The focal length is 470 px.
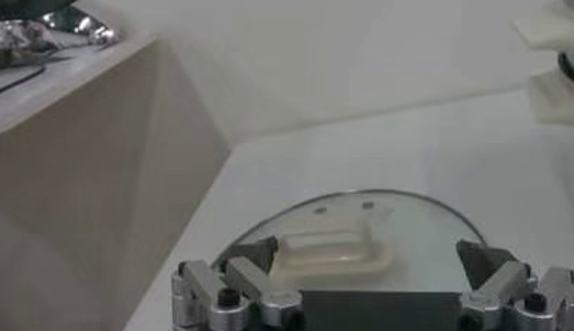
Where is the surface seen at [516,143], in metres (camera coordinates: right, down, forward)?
(0.277, -0.026, 0.529)

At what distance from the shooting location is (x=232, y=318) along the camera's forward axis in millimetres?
153

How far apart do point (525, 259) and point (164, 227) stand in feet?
2.316

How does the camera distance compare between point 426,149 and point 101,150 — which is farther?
point 101,150

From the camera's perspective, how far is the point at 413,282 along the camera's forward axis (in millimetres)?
401

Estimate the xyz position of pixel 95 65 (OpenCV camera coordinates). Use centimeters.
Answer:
(-23.6, -12.5, 60.8)

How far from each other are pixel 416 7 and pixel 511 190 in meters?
0.306

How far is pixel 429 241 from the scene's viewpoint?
437 mm

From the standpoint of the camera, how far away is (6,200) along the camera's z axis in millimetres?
984

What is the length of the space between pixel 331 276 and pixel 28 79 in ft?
1.413

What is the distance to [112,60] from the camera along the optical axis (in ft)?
2.099

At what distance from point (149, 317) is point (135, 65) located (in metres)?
0.441

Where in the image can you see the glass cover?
(335, 242)

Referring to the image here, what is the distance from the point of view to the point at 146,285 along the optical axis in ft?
3.367

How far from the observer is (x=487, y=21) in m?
0.618

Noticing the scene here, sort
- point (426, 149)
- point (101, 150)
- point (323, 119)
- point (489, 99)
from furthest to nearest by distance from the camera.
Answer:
point (101, 150)
point (323, 119)
point (489, 99)
point (426, 149)

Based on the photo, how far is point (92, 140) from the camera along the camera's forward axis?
2.855 ft

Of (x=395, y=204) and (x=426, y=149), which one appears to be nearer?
(x=395, y=204)
